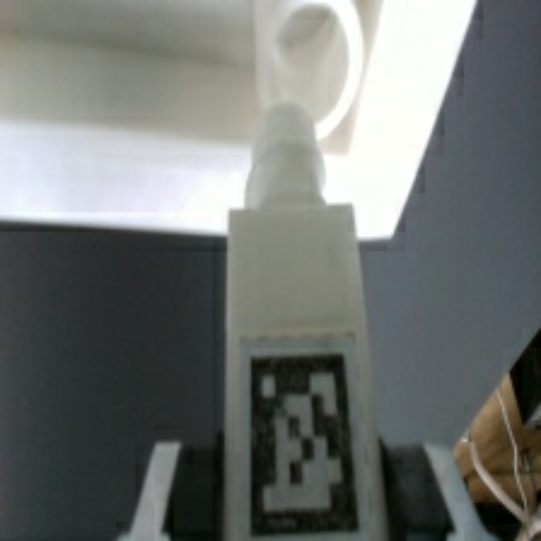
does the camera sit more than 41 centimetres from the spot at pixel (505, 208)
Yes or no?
No
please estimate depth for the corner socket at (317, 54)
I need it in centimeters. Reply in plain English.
Somewhere near 12.5 centimetres.
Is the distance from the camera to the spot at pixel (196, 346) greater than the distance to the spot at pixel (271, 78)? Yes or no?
Yes
